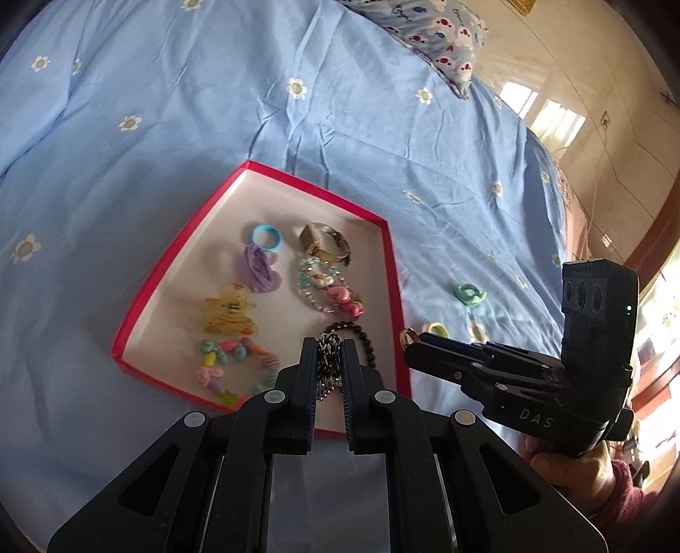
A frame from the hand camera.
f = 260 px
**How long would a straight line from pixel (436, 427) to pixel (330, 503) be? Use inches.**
Looks like 4.9 in.

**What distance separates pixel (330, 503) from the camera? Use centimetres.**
It's roughly 12.6 cm from the lens.

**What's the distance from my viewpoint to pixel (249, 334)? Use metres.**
The depth is 0.187 m.

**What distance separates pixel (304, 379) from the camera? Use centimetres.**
I'd say 8.8 cm.

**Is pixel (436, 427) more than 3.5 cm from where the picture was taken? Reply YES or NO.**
YES

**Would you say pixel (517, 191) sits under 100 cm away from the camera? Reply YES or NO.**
YES

